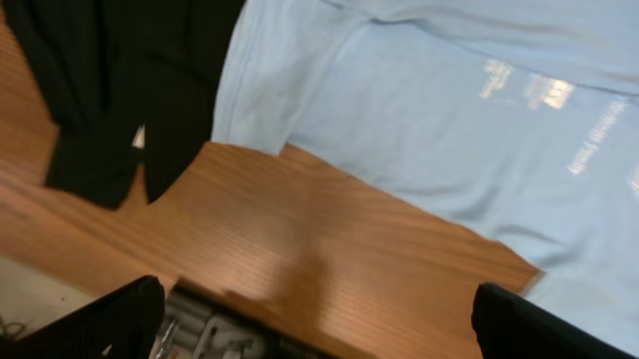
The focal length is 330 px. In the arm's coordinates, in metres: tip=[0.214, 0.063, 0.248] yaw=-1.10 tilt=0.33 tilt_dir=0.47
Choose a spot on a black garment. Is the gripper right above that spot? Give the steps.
Black garment: pixel (119, 81)
Spot straight below the gripper: (320, 183)
Offset right in the picture ≈ -0.195 m
Offset up in the picture ≈ 0.100 m
Picture right, in the arm's axes = (cos(yaw), sin(yaw)) = (cos(-1.10), sin(-1.10)) = (0.454, -0.891)
Picture up, in the arm's axes = (-sin(yaw), cos(yaw)) = (0.891, 0.454)
Move = offset right × picture right + offset up × picture up = -0.195 × (0.454, -0.891) + 0.100 × (0.891, 0.454) = (0.001, 0.219) m
New position = tip + move = (0.214, 0.063) + (0.001, 0.219) = (0.215, 0.282) m
Distance to move = √(0.001² + 0.219²) = 0.219 m
Lined up (within 0.02 m)? 0.219 ≥ 0.02, so no
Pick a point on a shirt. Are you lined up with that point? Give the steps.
Shirt: pixel (450, 100)
Spot straight below the gripper: (320, 183)
Offset right in the picture ≈ 0.129 m
Offset up in the picture ≈ 0.084 m
Picture right, in the arm's axes = (cos(yaw), sin(yaw)) = (cos(-1.10), sin(-1.10)) = (0.454, -0.891)
Picture up, in the arm's axes = (-sin(yaw), cos(yaw)) = (0.891, 0.454)
Move = offset right × picture right + offset up × picture up = 0.129 × (0.454, -0.891) + 0.084 × (0.891, 0.454) = (0.133, -0.077) m
New position = tip + move = (0.214, 0.063) + (0.133, -0.077) = (0.347, -0.014) m
Distance to move = √(0.133² + (-0.077)²) = 0.154 m
Lined up (within 0.02 m)? 0.154 ≥ 0.02, so no
